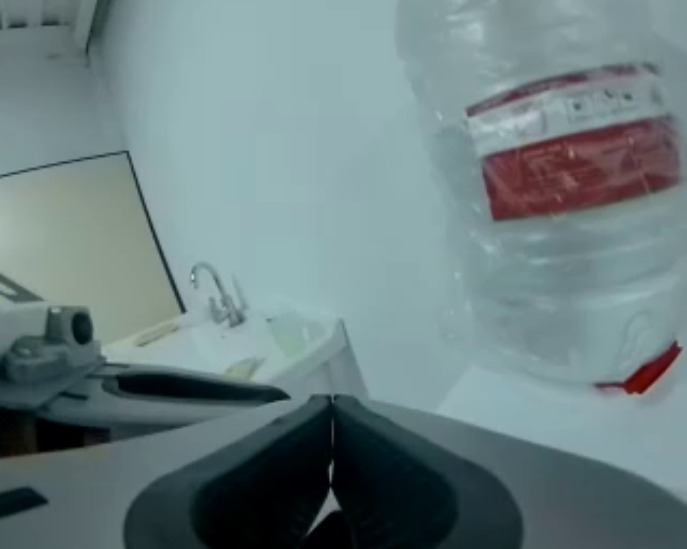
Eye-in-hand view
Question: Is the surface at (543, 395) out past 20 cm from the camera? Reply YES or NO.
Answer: YES

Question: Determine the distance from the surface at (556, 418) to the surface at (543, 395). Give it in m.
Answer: ~0.037 m

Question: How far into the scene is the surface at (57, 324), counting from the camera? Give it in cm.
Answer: ~13.0 cm

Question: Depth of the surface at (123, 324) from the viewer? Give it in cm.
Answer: ~147.7 cm

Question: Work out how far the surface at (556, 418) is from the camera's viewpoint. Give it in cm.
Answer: ~28.7 cm

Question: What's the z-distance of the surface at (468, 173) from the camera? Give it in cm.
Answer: ~26.9 cm

